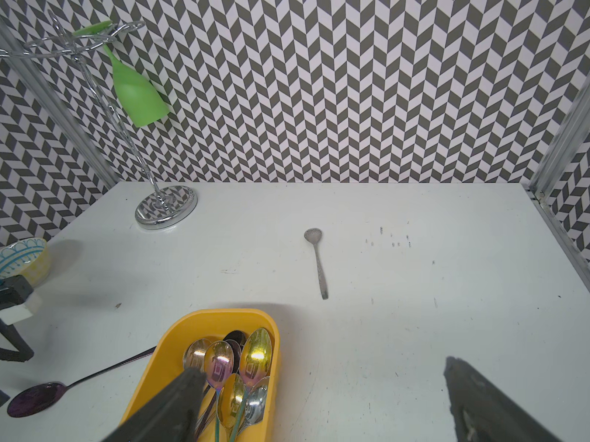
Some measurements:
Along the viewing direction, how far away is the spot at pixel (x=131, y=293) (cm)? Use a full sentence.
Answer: Along the camera's viewing axis, the spot at pixel (x=131, y=293) is 47.2 cm out.
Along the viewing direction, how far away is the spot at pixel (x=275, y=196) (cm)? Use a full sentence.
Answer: Along the camera's viewing axis, the spot at pixel (x=275, y=196) is 63.7 cm out.
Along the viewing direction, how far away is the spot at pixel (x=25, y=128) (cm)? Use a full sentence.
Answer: Along the camera's viewing axis, the spot at pixel (x=25, y=128) is 65.3 cm out.
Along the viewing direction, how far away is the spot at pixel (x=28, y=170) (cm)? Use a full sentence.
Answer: Along the camera's viewing axis, the spot at pixel (x=28, y=170) is 65.7 cm out.
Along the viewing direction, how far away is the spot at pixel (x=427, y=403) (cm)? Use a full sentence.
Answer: Along the camera's viewing axis, the spot at pixel (x=427, y=403) is 28.9 cm out.
